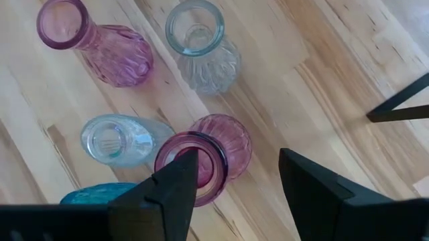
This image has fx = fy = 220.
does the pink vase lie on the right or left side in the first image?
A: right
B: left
B
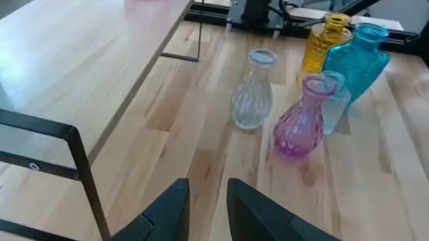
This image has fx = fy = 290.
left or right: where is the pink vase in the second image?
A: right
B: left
A
